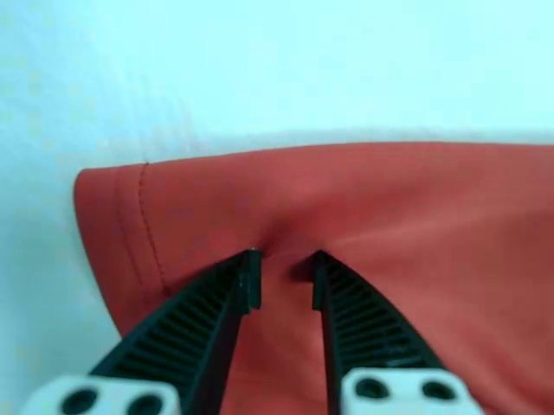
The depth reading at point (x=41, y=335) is 14.5 centimeters.
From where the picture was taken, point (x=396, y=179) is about 13.1 centimeters away.
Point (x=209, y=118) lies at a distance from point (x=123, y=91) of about 2.8 centimeters.
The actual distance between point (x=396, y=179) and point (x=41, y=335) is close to 13.9 centimeters.
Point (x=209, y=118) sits 12.8 centimeters from the camera.
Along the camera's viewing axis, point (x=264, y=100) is 12.7 centimeters out.
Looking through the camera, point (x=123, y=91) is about 12.3 centimeters away.
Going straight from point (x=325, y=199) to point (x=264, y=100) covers 3.8 centimeters.
